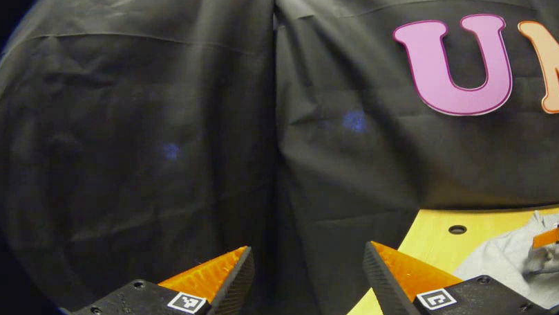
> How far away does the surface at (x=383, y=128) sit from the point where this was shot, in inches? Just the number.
22.5
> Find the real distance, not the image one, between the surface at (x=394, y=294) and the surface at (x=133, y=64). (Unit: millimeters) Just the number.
477
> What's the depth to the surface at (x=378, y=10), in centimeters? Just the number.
47.6
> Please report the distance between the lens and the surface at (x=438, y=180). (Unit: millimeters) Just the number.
518
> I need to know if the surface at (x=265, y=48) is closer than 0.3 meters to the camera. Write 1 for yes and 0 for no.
0
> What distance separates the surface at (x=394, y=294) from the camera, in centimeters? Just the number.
7.4
